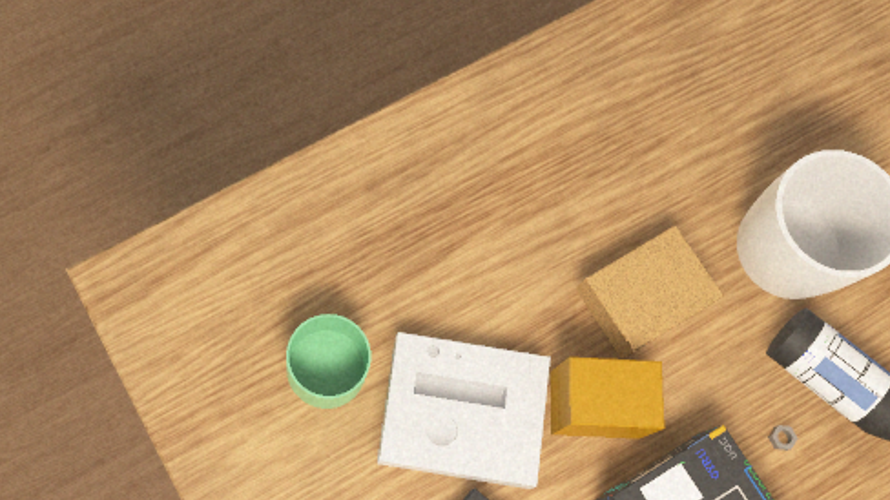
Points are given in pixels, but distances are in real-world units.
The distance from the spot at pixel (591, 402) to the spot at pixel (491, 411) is 2.9 inches.
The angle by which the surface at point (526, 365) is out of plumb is 90 degrees.
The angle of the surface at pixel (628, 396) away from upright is 90 degrees.
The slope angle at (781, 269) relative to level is 88 degrees.
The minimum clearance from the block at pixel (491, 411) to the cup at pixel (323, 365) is 0.7 inches.
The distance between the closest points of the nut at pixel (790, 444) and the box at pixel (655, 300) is 3.8 inches.
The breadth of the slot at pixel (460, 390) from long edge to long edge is 0.6 inches.
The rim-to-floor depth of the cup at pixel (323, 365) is 1.9 inches.
